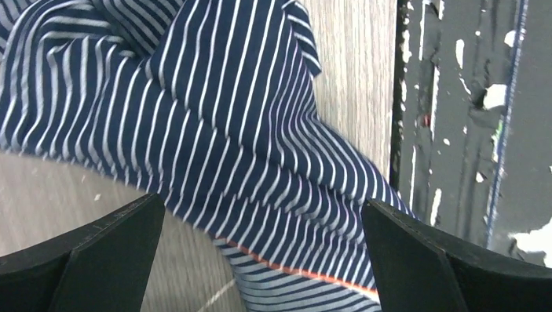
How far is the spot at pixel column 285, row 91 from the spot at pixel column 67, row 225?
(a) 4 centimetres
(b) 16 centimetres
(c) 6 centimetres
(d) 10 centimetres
(b) 16 centimetres
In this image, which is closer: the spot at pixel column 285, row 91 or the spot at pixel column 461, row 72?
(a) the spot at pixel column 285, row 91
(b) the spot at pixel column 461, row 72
(a) the spot at pixel column 285, row 91
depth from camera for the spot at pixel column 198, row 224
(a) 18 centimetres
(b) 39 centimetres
(a) 18 centimetres
